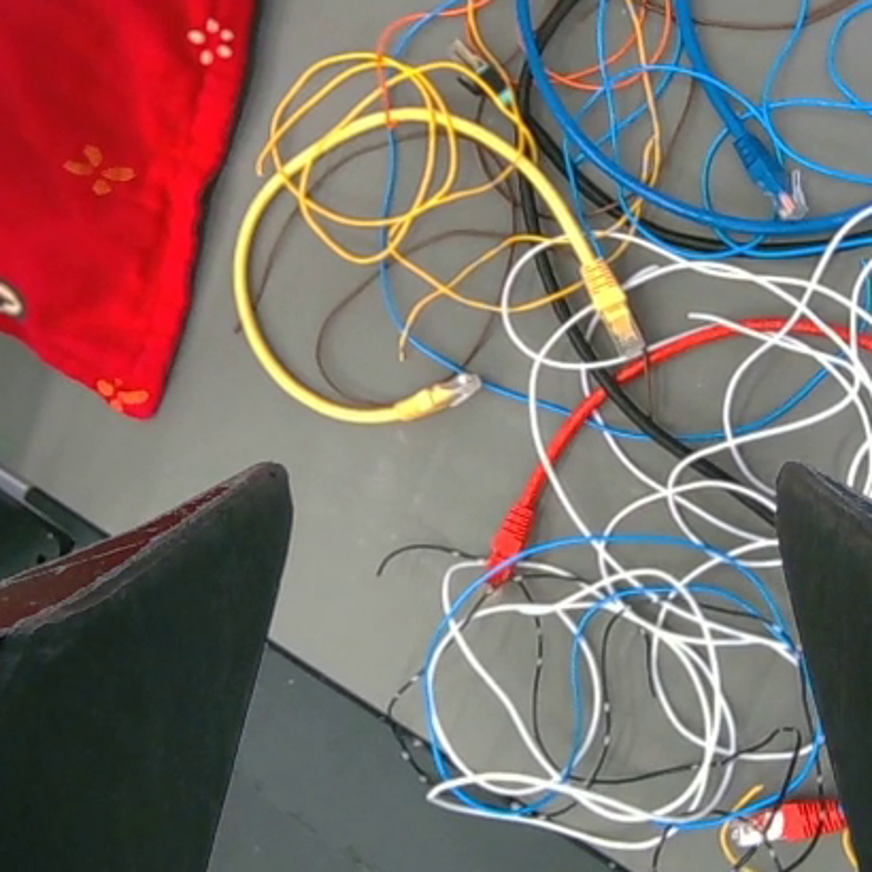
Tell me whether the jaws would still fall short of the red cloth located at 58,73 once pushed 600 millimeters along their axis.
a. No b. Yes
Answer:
a.
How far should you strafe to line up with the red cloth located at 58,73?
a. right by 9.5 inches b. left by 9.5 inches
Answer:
b.
